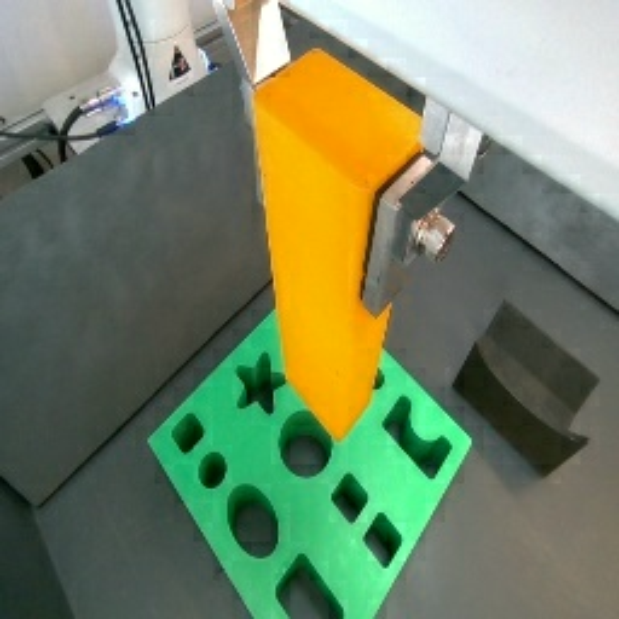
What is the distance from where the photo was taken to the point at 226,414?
1.258 ft

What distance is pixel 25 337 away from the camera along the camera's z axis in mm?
369

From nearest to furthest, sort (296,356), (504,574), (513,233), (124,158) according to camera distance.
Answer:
1. (296,356)
2. (504,574)
3. (124,158)
4. (513,233)

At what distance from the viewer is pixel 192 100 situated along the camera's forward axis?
44.3 cm

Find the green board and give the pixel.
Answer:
[366,545]

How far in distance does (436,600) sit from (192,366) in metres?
0.32

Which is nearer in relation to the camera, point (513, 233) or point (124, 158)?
point (124, 158)

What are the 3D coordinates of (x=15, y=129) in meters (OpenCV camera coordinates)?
(-0.525, -0.251, 0.687)

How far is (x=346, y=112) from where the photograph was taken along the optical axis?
12.6cm

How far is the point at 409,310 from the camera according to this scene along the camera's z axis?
1.661 feet

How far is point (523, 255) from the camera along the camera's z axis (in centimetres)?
55.4

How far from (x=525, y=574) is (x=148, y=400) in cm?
42.2

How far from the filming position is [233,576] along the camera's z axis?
1.044 feet

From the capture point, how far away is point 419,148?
0.12 m

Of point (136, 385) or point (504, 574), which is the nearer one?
point (504, 574)

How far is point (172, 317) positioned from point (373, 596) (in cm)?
30.6

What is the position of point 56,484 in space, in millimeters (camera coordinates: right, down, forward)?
(-256, 135, 391)

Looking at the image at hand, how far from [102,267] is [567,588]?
52.8 centimetres
